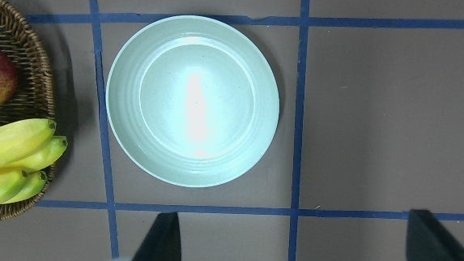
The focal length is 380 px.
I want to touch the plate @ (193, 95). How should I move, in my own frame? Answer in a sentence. From the current fingertip position, the plate @ (193, 95) is reached by moving 10.4 centimetres to the left, 1.5 centimetres up and 29.4 centimetres forward.
